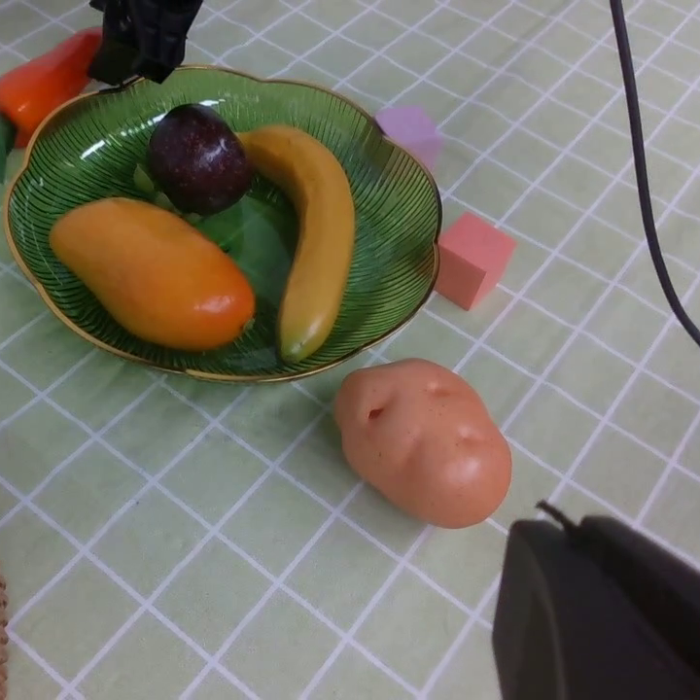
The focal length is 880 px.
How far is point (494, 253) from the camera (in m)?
0.509
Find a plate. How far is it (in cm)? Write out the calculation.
Pixel: (85, 152)
Edges: (9, 186), (438, 265)
Size in the image = √((438 − 9)² + (265 − 186)²) = 436 px
True size ≈ 24.7 cm
Distance from the camera = focal length × true size / size in the image = 880 × 24.7 / 436 = 49.9 cm
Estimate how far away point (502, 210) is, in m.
0.591
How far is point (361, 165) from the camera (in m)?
0.557
